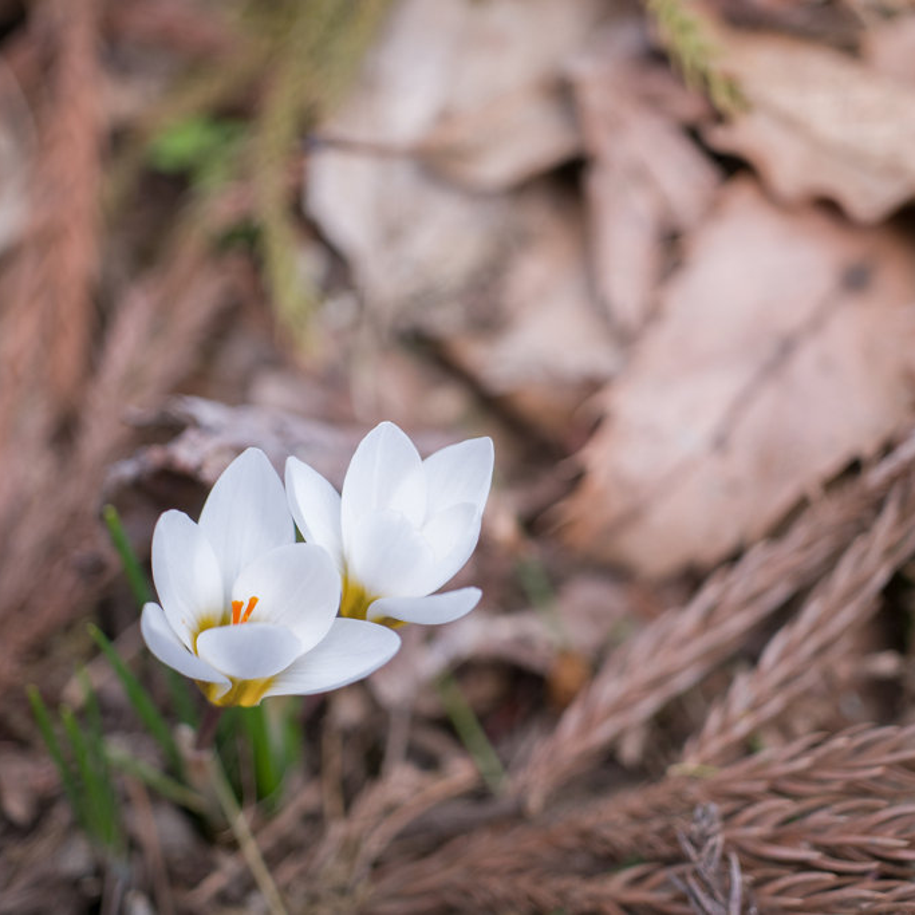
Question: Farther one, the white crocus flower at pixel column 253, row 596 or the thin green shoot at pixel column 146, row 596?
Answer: The thin green shoot

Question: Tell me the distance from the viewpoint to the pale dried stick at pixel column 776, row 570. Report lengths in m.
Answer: Approximately 0.19 m

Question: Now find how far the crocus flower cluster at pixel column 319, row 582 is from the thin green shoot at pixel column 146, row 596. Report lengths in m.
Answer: Approximately 0.05 m

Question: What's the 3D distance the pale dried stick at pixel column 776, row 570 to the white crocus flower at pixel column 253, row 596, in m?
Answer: Approximately 0.11 m

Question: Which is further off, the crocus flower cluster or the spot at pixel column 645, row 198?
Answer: The spot at pixel column 645, row 198

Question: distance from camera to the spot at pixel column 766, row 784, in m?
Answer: Approximately 0.16 m

